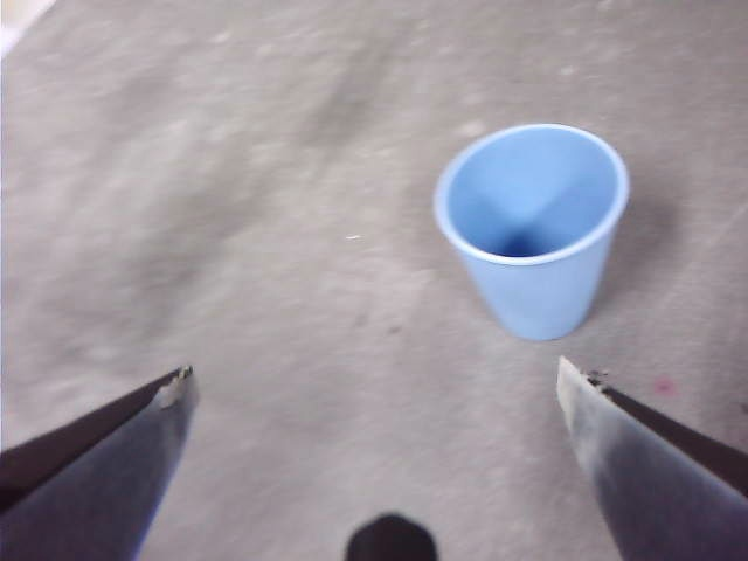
the cup lateral displacement - 90 millimeters right
estimated depth of the cup - 317 millimeters
